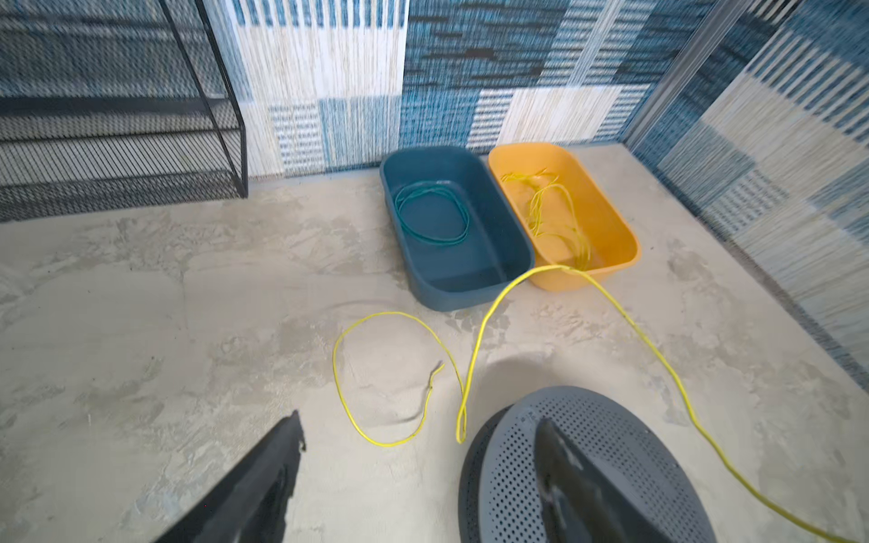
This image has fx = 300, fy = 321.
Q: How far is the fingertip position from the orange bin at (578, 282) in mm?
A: ~388 mm
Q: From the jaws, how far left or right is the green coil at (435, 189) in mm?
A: right by 36 mm
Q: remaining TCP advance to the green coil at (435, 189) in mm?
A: ~443 mm
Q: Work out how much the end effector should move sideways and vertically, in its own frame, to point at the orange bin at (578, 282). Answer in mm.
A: right by 224 mm; down by 120 mm
